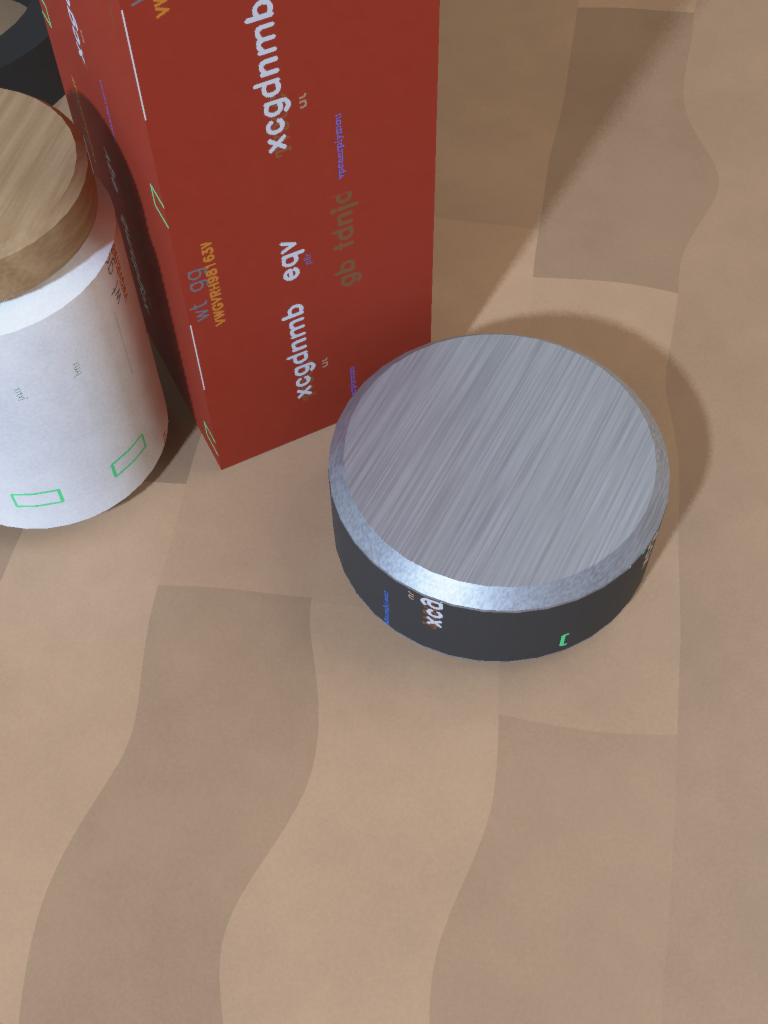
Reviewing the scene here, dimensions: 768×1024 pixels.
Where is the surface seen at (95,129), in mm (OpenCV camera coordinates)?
(-72, -96, 304)

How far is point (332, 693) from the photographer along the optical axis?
30.3 centimetres

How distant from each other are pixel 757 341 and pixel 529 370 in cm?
9.1

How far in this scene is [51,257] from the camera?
260mm

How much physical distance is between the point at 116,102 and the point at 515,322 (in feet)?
0.489

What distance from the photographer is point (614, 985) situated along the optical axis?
10.41 inches

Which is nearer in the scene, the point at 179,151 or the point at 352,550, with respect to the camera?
the point at 179,151

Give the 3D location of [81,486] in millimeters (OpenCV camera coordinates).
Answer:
(-78, -7, 314)

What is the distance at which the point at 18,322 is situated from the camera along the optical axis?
0.865 feet

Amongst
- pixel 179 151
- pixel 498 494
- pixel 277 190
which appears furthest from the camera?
pixel 498 494

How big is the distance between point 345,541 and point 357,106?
0.335 feet

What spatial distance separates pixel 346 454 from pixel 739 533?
11.0 cm

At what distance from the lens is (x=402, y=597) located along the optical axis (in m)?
0.290

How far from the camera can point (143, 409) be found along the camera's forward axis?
31.7cm

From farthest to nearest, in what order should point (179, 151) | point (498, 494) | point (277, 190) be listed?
point (498, 494), point (277, 190), point (179, 151)

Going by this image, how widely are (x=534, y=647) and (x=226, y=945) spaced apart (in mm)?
99

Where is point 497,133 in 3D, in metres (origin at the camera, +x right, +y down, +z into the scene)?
(0.039, -0.130, 0.418)

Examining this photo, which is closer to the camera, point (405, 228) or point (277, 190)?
point (277, 190)

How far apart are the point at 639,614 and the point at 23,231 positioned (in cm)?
17.6

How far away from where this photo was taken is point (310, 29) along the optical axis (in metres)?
0.242

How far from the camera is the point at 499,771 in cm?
29.1

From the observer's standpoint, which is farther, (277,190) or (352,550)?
(352,550)

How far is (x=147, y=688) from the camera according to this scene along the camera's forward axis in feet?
1.000
